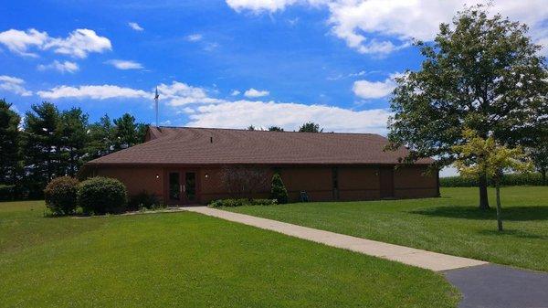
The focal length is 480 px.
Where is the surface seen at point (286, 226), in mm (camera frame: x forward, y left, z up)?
(15789, -403, -2359)

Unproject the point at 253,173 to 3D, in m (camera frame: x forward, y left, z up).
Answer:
(29.44, 1.25, -1.17)

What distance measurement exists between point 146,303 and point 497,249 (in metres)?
7.81

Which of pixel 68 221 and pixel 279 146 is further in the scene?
pixel 279 146

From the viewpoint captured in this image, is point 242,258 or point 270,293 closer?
point 270,293

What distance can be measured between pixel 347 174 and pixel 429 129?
1214 cm

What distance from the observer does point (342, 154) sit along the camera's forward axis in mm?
35594

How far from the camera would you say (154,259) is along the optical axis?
9.61m

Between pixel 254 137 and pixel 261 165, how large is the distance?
5.92m

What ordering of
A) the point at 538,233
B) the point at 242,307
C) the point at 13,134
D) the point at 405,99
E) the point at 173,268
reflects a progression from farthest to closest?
the point at 13,134, the point at 405,99, the point at 538,233, the point at 173,268, the point at 242,307

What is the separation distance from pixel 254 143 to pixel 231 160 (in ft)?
16.0

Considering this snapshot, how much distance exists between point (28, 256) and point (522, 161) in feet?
52.1

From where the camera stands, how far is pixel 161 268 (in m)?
8.70

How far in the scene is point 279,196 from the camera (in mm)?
30391

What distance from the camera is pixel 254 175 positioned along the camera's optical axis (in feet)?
96.9

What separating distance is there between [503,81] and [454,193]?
72.1 ft

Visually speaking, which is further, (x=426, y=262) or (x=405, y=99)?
(x=405, y=99)

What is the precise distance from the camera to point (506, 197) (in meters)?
33.0

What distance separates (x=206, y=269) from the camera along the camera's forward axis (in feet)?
27.8

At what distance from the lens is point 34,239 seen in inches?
587

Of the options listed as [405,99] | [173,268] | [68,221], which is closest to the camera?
[173,268]

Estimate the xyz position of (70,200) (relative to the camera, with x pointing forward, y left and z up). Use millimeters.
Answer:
(24797, 10433, -2391)

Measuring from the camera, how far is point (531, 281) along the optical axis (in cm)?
768
